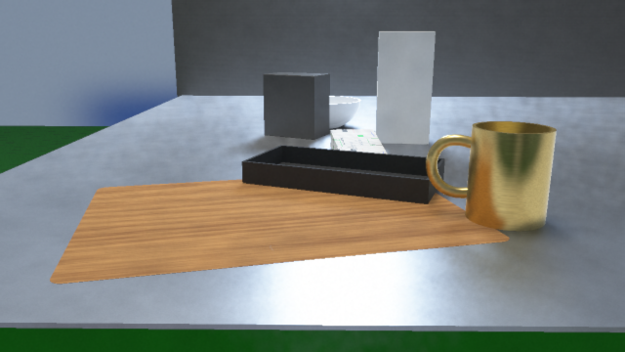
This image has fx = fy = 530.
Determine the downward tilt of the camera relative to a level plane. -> 15°
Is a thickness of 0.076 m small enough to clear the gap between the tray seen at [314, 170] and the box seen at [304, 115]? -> yes
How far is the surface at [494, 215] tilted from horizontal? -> 90°
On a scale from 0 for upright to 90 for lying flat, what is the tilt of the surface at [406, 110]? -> 0°
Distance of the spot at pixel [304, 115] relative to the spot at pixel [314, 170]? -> 0.290 m
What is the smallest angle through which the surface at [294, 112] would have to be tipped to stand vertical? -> 0°
